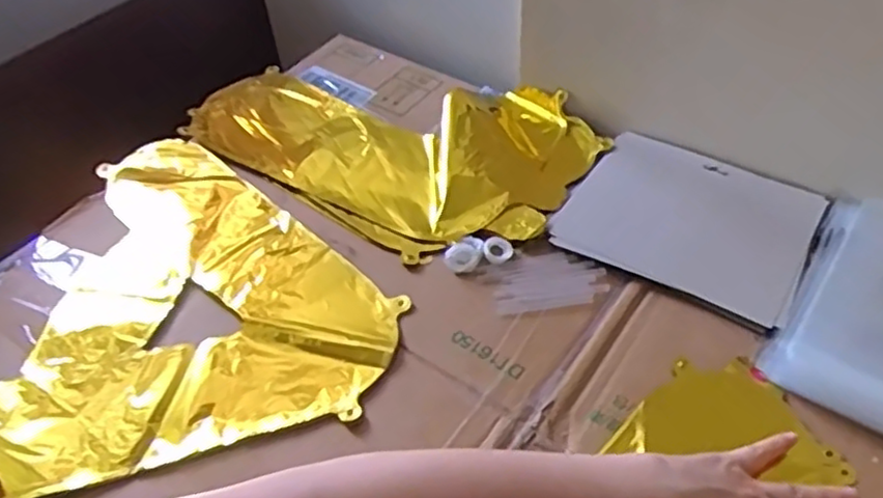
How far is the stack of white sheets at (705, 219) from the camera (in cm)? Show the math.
Edges: (574, 188), (799, 277)
Real span ≈ 21.6 cm
Span in the image = √((799 − 574)² + (277 − 188)²) = 242 px
Focal length ≈ 720 px
Depth = focal length × real span ÷ span in the image = 720 × 21.6 ÷ 242 = 64.3 cm
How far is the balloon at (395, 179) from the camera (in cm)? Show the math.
Edges: (181, 129), (598, 154)
Real span ≈ 42.8 cm
Span in the image = √((598 − 181)² + (154 − 129)²) = 418 px
Depth = focal length × real span ÷ span in the image = 720 × 42.8 ÷ 418 = 73.7 cm
